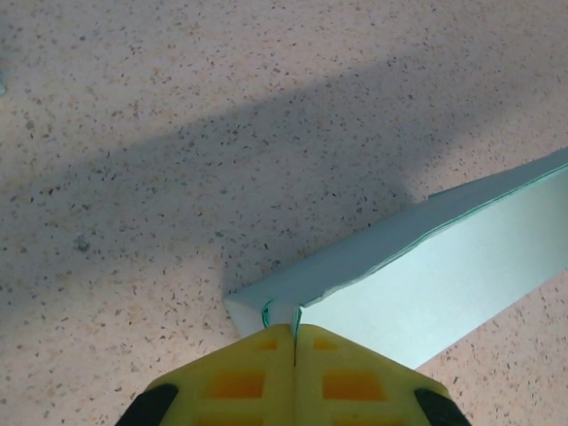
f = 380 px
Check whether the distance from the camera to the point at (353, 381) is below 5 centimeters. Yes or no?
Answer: No
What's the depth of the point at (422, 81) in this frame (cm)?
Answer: Approx. 30.6 centimeters
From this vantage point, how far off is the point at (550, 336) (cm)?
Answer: Approx. 28.5 centimeters
